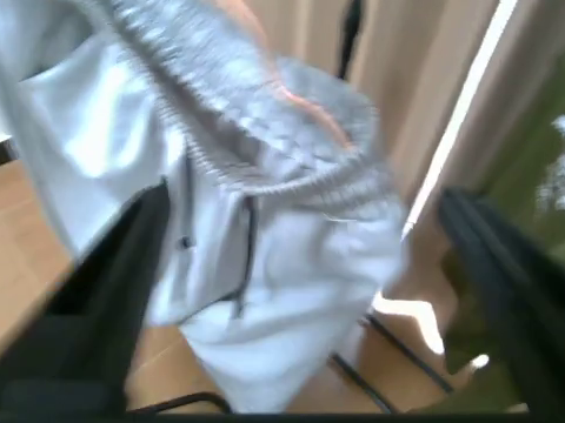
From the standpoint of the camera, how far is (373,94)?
761mm

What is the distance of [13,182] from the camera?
5.305 feet

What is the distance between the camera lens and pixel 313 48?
804 mm

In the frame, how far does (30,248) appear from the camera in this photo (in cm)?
138.4

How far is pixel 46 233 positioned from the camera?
143.4cm
